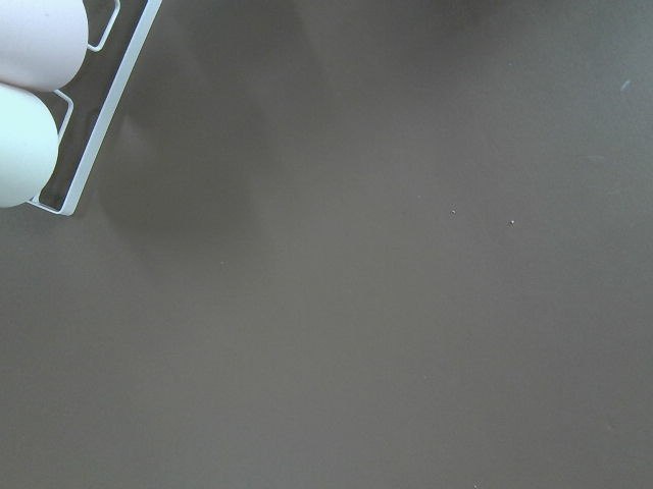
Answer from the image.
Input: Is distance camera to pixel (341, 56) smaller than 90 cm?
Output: Yes
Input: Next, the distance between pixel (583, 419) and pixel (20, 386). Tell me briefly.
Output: 41.7 cm or so.
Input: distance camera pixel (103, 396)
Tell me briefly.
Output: Pixel (103, 396) sits about 36.1 cm away.
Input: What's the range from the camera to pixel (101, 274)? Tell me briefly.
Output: I'd say 36.6 cm.
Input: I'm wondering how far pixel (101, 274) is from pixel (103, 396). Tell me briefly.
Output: Somewhere around 9.3 cm.
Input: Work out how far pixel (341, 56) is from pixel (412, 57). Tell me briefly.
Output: Just about 5.3 cm.
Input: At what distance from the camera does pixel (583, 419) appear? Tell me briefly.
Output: Pixel (583, 419) sits about 32.6 cm away.
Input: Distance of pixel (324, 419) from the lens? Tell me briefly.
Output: Its depth is about 34.4 cm.
